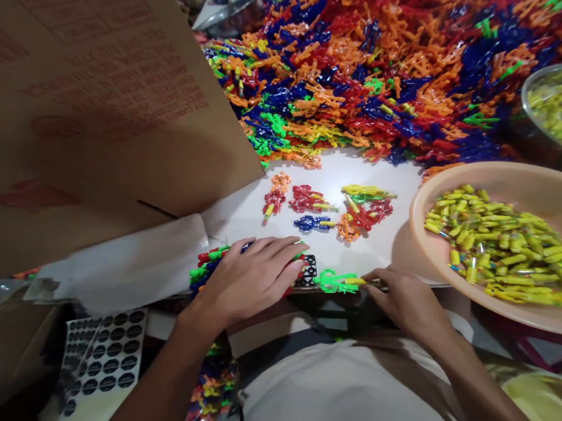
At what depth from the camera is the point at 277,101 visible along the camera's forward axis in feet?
1.753

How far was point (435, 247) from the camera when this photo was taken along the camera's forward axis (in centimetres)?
36.5

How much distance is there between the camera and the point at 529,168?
324 millimetres

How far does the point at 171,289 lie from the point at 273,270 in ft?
0.898

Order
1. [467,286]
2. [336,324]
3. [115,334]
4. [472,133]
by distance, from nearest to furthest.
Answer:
[467,286] → [472,133] → [115,334] → [336,324]

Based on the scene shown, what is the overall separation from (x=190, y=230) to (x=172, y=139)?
0.807 feet

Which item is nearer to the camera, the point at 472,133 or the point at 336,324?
the point at 472,133

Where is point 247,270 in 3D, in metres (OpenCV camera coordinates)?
(-0.043, 0.105, 0.281)

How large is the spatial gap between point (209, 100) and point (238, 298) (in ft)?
1.220

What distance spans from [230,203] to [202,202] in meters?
0.062

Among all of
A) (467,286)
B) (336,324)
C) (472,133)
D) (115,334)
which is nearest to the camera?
(467,286)

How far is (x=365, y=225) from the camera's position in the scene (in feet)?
1.354

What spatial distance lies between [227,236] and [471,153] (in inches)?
24.11

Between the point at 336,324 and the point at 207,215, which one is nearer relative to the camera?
the point at 207,215

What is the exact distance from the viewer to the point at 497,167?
33.8 cm

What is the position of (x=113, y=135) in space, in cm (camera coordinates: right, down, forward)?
(-22.1, -13.4, 30.5)

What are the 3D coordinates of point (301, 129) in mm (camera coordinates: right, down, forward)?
(54, -275, 521)

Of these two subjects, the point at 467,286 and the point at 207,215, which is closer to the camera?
the point at 467,286

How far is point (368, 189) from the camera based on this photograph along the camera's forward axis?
46.7 centimetres

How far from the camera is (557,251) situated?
28.6cm

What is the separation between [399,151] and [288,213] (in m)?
0.375

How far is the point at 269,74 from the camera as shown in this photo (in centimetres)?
63.0

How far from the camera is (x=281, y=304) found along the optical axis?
51.6 cm
